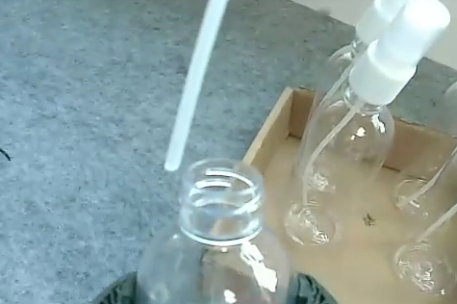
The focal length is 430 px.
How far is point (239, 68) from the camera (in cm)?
38.9
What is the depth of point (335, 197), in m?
0.25
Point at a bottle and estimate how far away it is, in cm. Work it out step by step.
Location: (346, 144)
Edges: (329, 103), (392, 133)
Apparent size = √((392 − 329)² + (133 − 103)²) = 70 px
Actual size ≈ 3.4 cm
Distance = focal length × actual size / apparent size = 430 × 3.4 / 70 = 20.9 cm
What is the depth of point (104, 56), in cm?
38.2
